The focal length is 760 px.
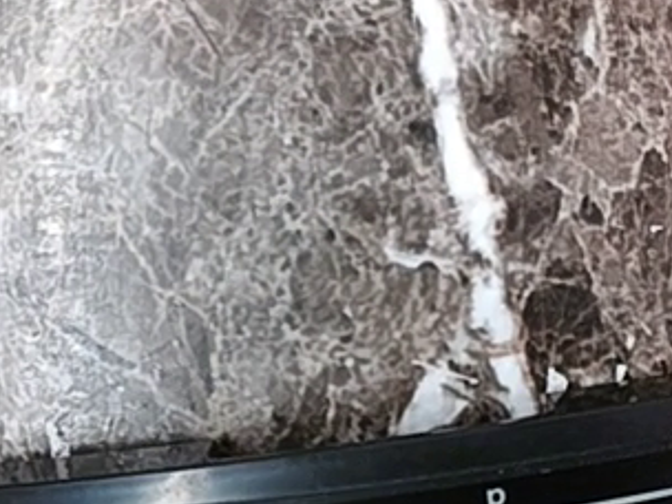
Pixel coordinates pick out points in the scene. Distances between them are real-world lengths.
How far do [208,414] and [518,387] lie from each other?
0.053 metres

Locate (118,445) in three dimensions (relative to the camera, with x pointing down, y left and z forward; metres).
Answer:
(0.034, 0.039, 0.127)

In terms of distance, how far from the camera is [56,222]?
0.411ft

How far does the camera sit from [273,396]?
125mm

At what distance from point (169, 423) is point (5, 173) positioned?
0.053 meters

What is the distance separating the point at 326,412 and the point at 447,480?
0.026 metres

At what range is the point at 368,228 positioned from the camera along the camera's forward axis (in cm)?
12.3

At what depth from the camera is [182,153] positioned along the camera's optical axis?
124 mm

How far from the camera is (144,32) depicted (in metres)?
0.123

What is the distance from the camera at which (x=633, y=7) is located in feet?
0.389

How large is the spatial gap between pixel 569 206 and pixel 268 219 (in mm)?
49

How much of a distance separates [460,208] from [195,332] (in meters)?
0.048

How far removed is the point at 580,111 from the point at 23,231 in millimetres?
97

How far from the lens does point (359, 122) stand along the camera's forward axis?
0.122 meters

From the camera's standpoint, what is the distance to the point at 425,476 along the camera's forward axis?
0.107 meters

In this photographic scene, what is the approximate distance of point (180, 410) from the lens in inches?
4.96

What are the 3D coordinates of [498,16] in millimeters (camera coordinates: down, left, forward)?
(-39, -27, 120)

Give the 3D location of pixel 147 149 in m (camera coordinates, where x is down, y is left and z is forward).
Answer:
(-0.018, 0.031, 0.124)
